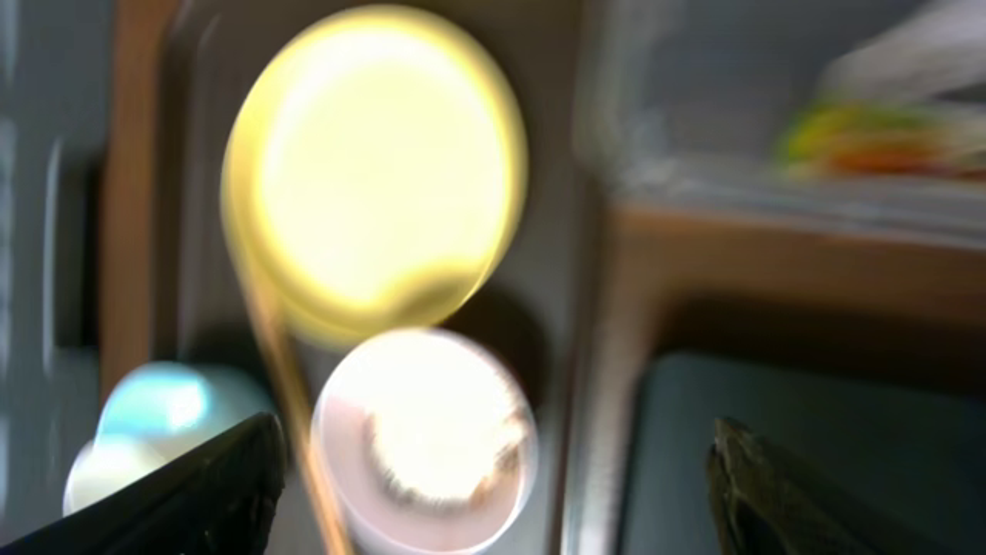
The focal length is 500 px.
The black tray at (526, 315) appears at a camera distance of 28.4 cm.
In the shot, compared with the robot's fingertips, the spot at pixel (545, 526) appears lower.
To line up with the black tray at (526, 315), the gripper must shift right.
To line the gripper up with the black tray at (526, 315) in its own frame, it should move 2.0 cm to the right and 6.7 cm down.
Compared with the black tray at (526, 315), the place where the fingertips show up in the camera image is lower.
